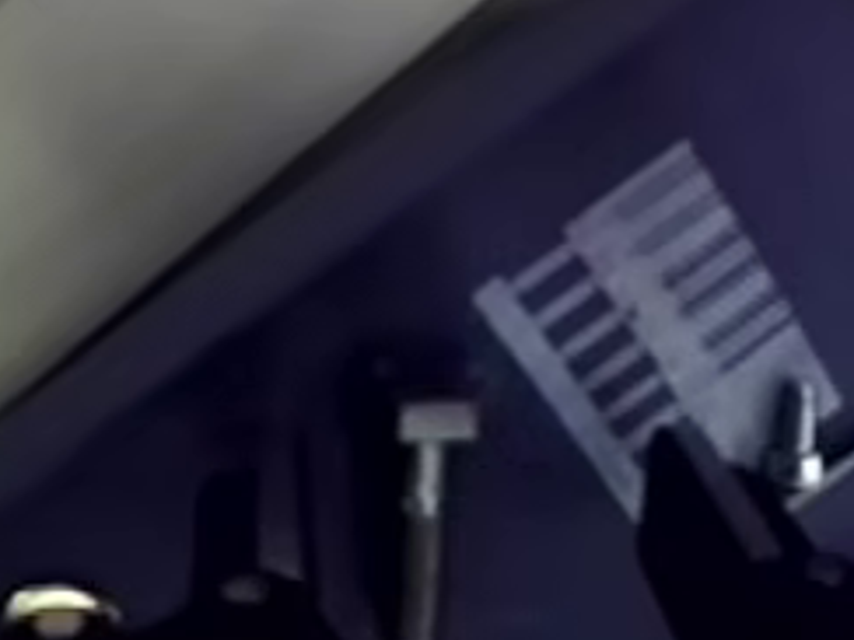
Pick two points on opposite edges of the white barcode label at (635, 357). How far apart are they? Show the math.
Actual size ≈ 3.5 cm
Edge pixels: (556, 412), (764, 270)
Size in pixels = √((764 − 556)² + (412 − 270)²) = 252 px
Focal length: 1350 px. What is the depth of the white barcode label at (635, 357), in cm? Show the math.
Distance from the camera = focal length × actual size ÷ size in pixels = 1350 × 3.5 ÷ 252 = 18.8 cm
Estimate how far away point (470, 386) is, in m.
0.166
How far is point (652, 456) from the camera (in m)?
0.175
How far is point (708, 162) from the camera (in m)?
0.169
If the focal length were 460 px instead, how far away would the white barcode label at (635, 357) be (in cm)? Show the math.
Distance from the camera = focal length × actual size ÷ size in pixels = 460 × 3.5 ÷ 252 = 6.4 cm
